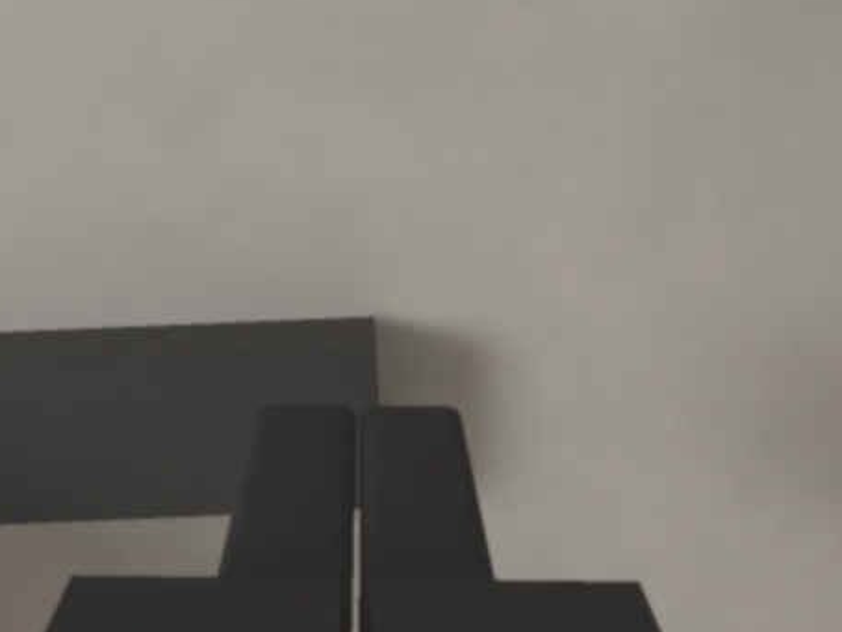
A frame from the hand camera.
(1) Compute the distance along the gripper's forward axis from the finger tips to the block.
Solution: Estimated 6.1 cm.
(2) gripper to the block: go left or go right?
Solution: Should be left.
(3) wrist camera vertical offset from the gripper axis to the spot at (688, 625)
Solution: Move 8.5 cm down.
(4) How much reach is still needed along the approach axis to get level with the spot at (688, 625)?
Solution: Something like 7.9 cm.
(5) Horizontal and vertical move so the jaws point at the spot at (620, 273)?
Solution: Move 5.7 cm to the right and 0.1 cm up.
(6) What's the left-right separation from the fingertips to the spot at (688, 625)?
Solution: Maybe 7.8 cm to the right.
